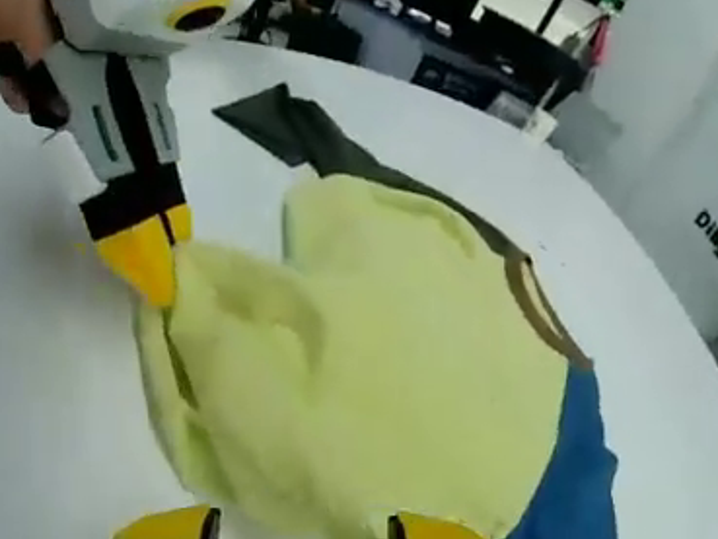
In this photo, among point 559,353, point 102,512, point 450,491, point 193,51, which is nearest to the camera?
point 102,512

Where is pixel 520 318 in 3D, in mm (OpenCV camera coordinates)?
(139, 38, 332)

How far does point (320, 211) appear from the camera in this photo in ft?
1.029

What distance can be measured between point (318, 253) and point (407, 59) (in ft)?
7.197

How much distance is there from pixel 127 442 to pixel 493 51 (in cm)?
327.3

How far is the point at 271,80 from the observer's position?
1.638 feet

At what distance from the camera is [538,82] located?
233.0cm

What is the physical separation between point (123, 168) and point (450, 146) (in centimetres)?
51.0

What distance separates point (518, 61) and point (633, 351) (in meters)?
2.668

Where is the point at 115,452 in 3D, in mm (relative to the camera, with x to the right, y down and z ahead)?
(-100, 75, 137)

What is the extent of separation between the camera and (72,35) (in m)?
0.111

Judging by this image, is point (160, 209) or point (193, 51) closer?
point (160, 209)

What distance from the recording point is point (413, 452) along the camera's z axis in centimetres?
20.0

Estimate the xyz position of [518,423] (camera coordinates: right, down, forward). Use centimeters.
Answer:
(11.0, 9.8, 24.7)

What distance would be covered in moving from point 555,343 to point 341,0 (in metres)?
2.911

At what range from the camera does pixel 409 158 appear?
0.476 metres

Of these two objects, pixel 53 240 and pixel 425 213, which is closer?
pixel 53 240

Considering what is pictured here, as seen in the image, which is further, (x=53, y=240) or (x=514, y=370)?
(x=514, y=370)

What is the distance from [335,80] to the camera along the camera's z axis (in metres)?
0.598

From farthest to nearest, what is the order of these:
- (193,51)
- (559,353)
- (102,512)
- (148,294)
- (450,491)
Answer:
(193,51) → (559,353) → (450,491) → (148,294) → (102,512)

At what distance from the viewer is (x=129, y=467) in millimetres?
135

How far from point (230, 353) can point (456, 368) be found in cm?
15.2

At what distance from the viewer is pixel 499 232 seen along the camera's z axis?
0.424 m
